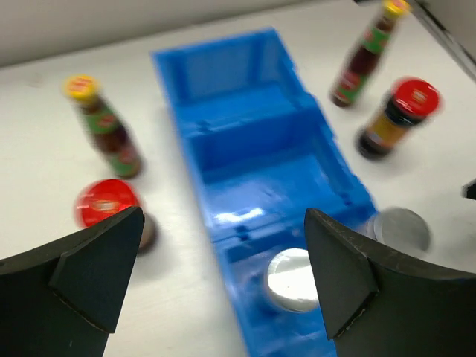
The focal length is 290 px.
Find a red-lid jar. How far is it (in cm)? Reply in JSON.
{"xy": [109, 196], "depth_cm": 31.6}
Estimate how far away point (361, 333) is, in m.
0.082
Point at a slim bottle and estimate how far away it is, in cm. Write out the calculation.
Location: (364, 61)
Edges: (357, 45), (379, 58)
Size in the image = sqrt((379 - 357)^2 + (58 - 45)^2) = 26 px
Physical size ≈ 3.9 cm
Depth = focal length * physical size / size in the image = 290 * 3.9 / 26 = 43.5 cm
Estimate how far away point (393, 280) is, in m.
0.065
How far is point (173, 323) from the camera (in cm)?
39.0
